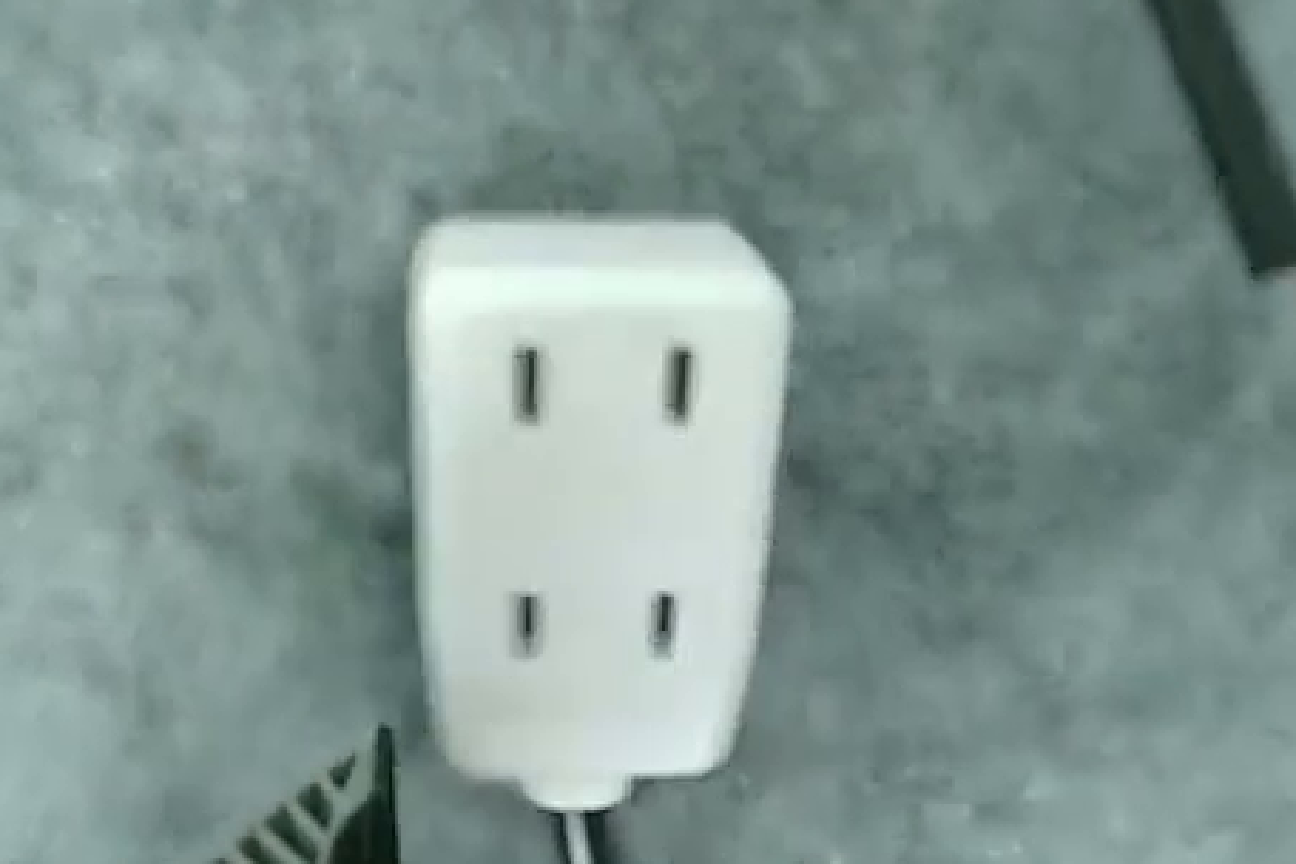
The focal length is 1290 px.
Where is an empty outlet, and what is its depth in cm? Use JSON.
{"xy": [595, 498], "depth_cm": 10.3}
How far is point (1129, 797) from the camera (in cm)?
13.3
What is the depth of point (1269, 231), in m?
0.104
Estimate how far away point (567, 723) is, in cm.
11.4
